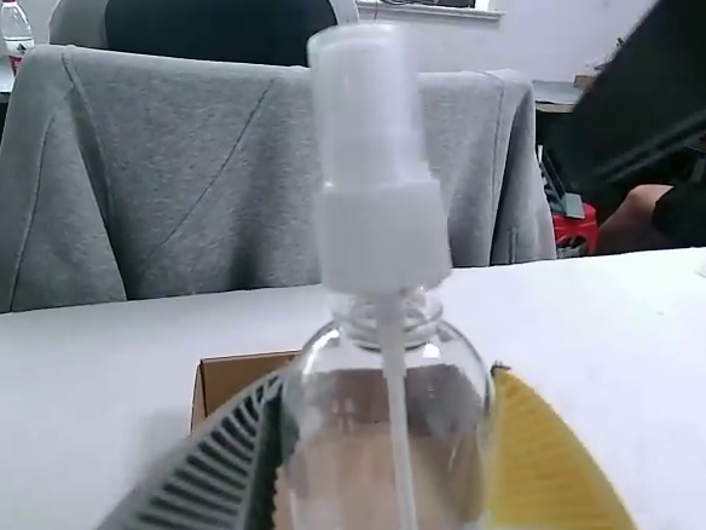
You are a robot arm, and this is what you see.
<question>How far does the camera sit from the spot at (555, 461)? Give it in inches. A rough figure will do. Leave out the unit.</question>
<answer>3</answer>
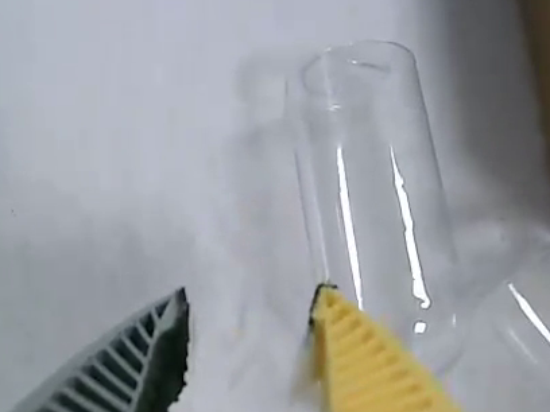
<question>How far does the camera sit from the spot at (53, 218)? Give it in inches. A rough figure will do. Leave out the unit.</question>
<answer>8</answer>
